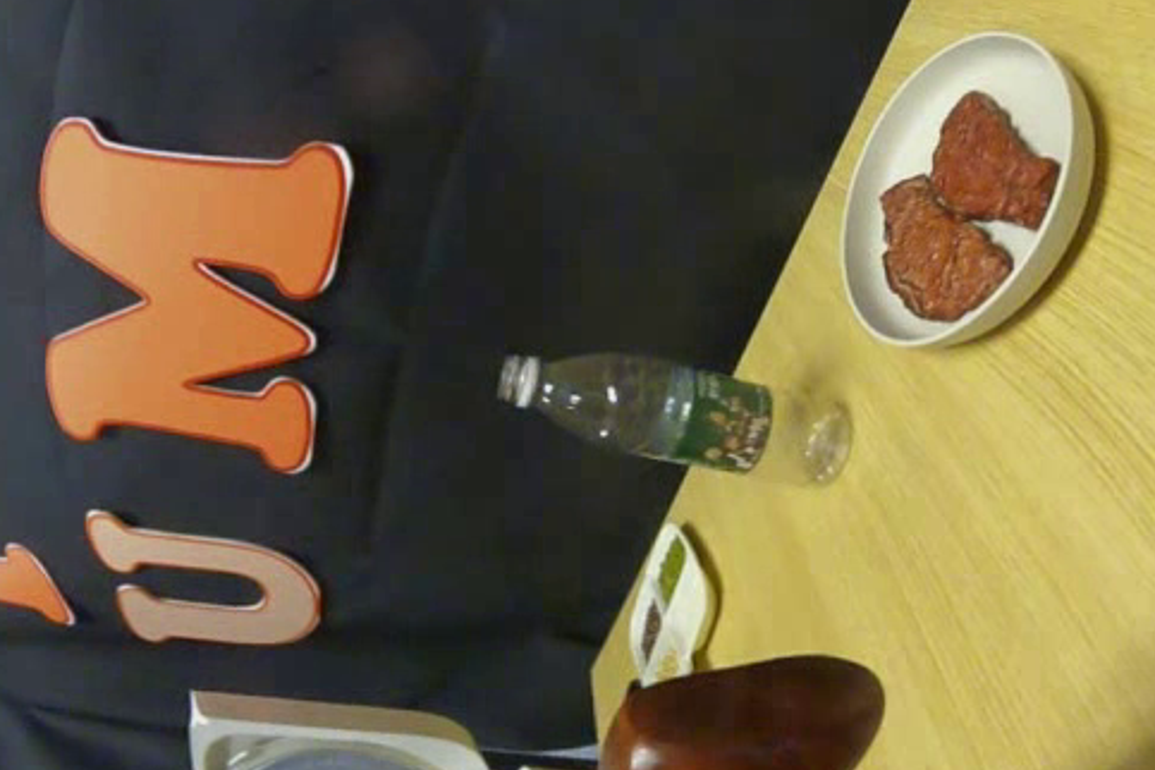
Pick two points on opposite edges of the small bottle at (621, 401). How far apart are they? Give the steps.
Real size ≈ 22.0 cm
Edge pixels: (499, 377), (846, 446)
Size in the image = √((846 - 499)² + (446 - 377)²) = 354 px
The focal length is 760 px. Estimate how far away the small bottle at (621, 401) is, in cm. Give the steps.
Depth = focal length · real size / size in the image = 760 · 22.0 / 354 = 47.2 cm
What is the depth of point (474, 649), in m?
0.92
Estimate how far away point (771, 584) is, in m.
0.57
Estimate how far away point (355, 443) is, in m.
0.71
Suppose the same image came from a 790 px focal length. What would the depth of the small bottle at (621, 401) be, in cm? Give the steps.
Depth = focal length · real size / size in the image = 790 · 22.0 / 354 = 49.1 cm
